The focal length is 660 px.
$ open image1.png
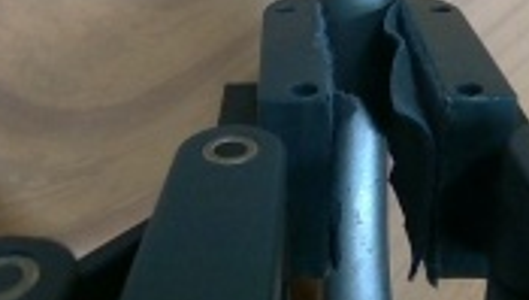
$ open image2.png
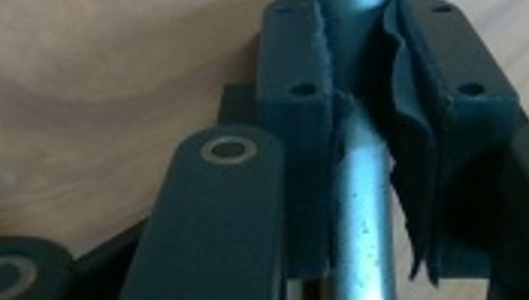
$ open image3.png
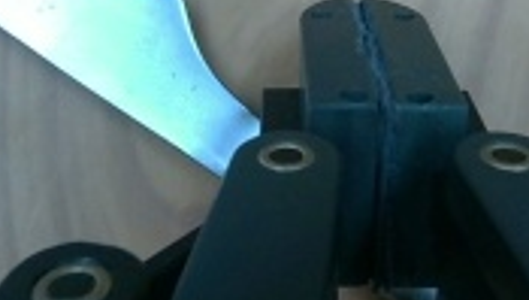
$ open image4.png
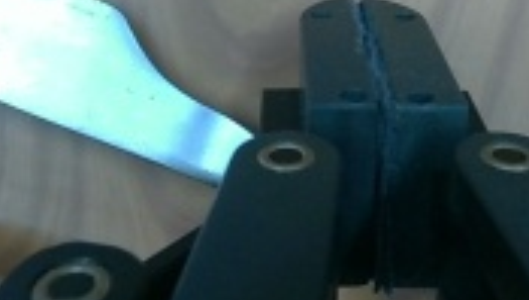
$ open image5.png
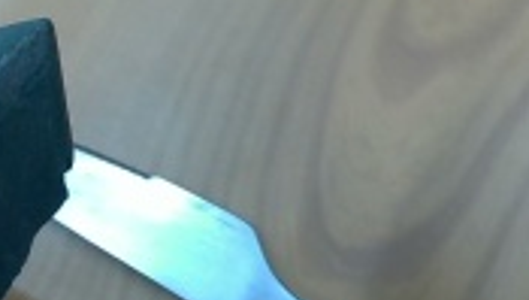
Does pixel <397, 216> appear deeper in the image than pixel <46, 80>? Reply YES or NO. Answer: YES
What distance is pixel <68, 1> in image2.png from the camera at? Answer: 9.8 centimetres
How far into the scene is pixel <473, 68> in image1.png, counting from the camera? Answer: 8.3 centimetres
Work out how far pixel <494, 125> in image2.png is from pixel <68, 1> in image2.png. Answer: 6.3 centimetres
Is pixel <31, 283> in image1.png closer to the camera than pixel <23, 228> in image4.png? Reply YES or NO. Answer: YES
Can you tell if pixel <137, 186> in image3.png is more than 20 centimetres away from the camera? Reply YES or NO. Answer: NO
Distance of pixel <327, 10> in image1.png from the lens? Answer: 9.9 centimetres
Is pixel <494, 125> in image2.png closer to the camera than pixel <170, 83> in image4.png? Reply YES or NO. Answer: YES
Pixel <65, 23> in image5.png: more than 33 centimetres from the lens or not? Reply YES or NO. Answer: NO
